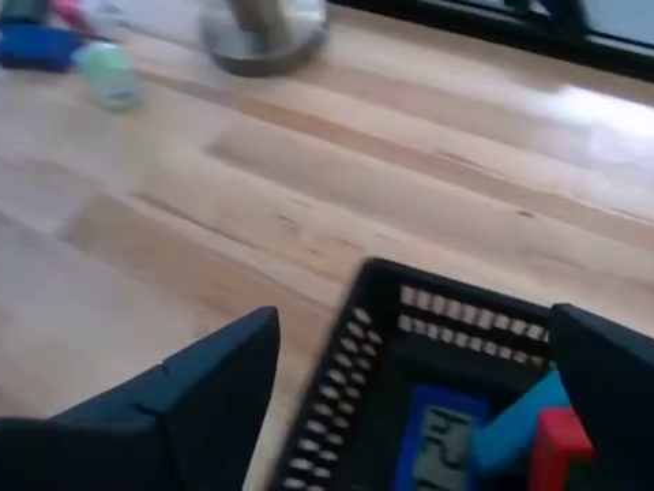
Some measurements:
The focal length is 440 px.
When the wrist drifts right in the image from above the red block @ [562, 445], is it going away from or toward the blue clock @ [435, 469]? away from
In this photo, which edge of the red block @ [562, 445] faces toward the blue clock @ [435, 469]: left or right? left
